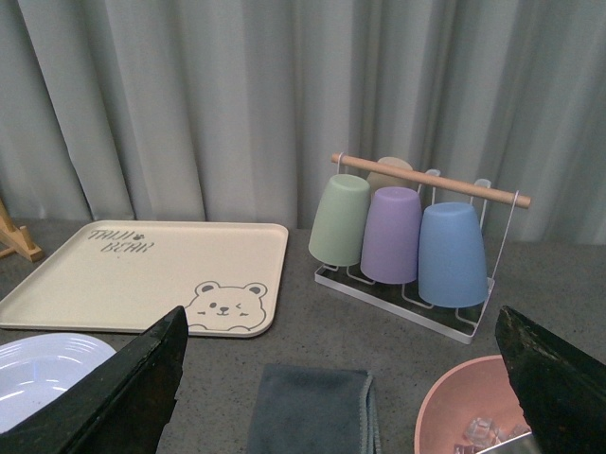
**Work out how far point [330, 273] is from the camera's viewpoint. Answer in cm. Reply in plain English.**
The depth of point [330, 273] is 56.4 cm.

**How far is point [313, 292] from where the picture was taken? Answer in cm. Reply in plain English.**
From where the picture was taken, point [313, 292] is about 54.2 cm away.

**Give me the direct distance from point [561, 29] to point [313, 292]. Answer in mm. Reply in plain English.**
Measured in 3D, the distance from point [561, 29] to point [313, 292] is 517 mm.

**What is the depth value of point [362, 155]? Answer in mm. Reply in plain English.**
Point [362, 155] is at a depth of 662 mm.

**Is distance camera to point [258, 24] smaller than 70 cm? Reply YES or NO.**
YES.

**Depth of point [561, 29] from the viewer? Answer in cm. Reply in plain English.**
The estimated depth of point [561, 29] from the camera is 53.4 cm.

